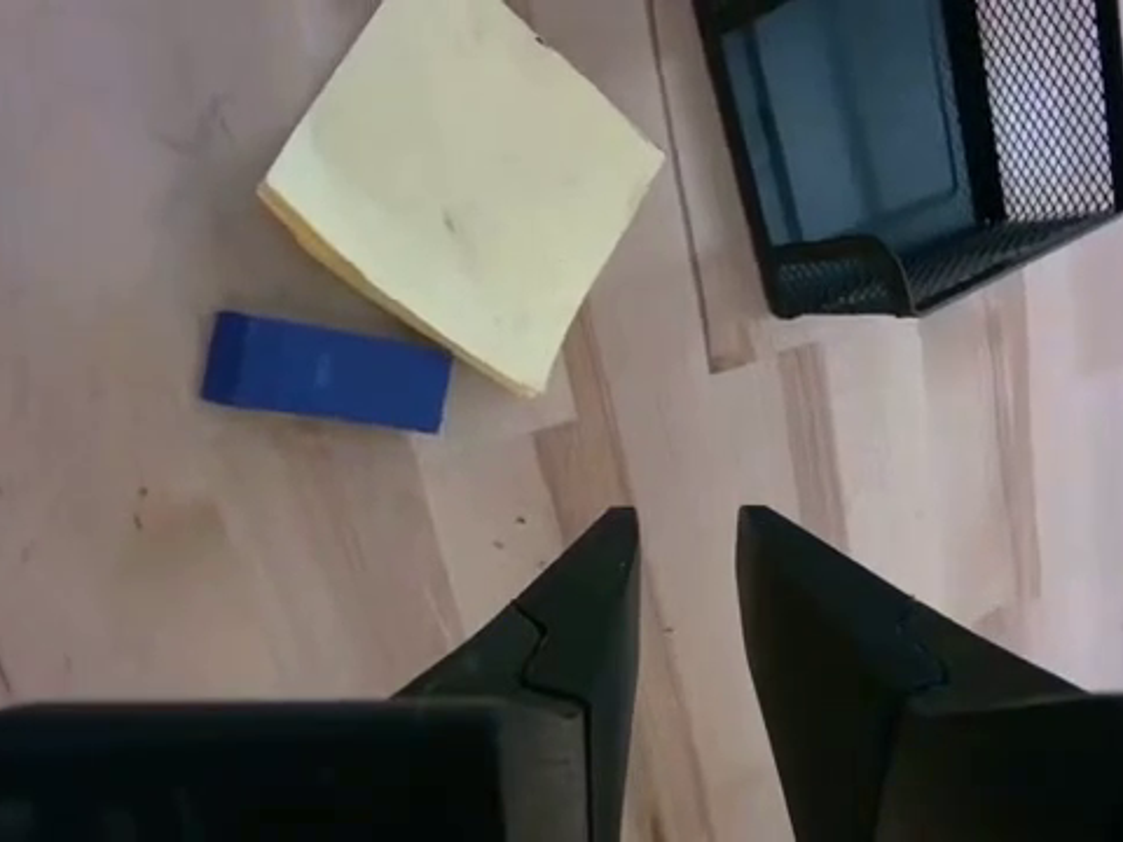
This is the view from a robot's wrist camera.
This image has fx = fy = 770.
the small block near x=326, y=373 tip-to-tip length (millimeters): 50
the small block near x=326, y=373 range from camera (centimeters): 16.5
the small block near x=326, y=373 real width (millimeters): 19
